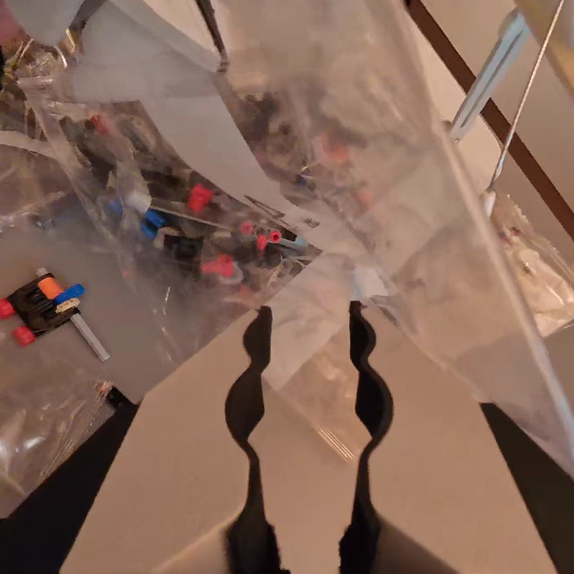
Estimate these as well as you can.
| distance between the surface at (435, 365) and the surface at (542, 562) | 4.8 centimetres |
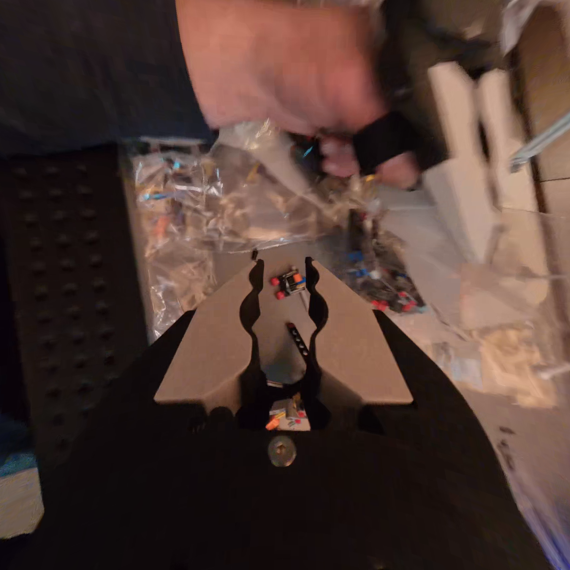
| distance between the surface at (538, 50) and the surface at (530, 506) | 60.7 centimetres |
